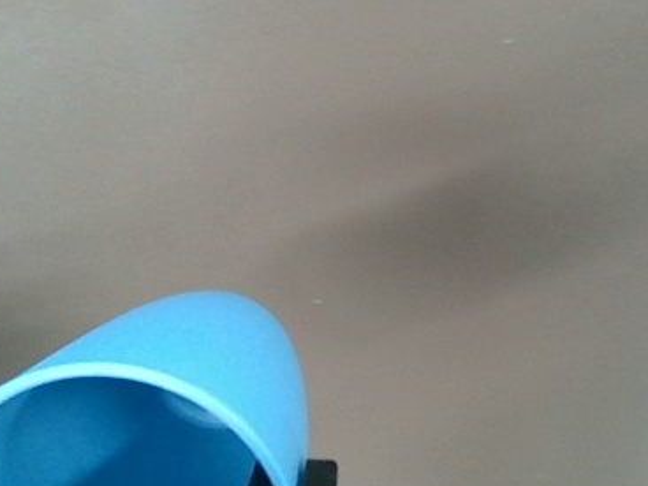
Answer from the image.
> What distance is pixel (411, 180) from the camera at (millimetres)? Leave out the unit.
432
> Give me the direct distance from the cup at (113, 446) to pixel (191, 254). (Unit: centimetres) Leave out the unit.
23.0
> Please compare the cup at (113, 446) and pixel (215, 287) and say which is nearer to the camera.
cup at (113, 446)
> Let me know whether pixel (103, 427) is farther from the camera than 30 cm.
nope
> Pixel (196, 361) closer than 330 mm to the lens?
yep
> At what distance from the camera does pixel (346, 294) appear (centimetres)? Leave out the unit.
45.1
